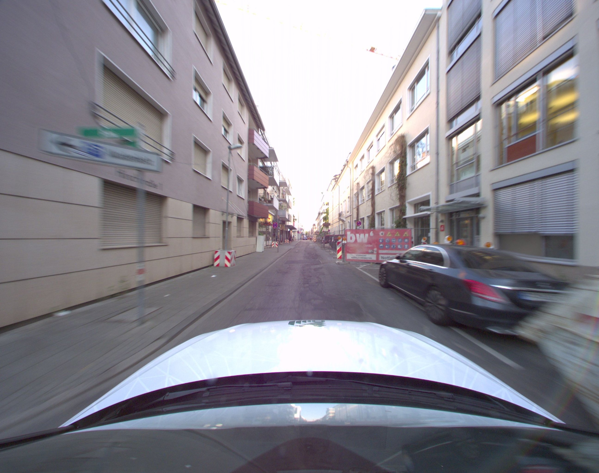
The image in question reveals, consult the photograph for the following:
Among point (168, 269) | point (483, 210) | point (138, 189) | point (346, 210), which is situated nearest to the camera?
point (138, 189)

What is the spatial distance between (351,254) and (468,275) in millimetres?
9021

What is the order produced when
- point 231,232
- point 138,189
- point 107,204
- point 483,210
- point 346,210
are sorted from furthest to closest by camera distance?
point 346,210 > point 231,232 > point 483,210 > point 138,189 > point 107,204

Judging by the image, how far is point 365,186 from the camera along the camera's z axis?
76.1ft

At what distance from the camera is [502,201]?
8059 mm

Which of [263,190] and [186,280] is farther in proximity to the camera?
[263,190]

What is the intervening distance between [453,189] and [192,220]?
1209cm

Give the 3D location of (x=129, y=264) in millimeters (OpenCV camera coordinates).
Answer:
(-4552, 760, 5862)

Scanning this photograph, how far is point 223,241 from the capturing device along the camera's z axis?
13781 mm

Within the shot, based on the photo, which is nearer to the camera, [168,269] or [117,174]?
[117,174]

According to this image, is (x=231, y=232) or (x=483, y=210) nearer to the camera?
(x=483, y=210)

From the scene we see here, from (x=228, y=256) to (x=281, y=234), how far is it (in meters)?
33.2

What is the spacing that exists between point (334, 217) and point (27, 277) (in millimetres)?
56559

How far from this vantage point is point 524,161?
7149mm

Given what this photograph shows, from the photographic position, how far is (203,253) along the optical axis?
10.1 metres

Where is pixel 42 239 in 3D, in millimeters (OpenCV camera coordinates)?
(-4587, 77, 3934)

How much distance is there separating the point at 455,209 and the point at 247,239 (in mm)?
13396

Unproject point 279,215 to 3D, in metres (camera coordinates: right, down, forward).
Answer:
(-3.78, -3.05, 35.46)

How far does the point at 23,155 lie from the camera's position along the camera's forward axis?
3.65 m

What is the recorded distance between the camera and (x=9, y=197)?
350 centimetres

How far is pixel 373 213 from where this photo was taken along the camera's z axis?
2304 cm

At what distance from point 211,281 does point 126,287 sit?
233cm

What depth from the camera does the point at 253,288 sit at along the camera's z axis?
7.02 metres
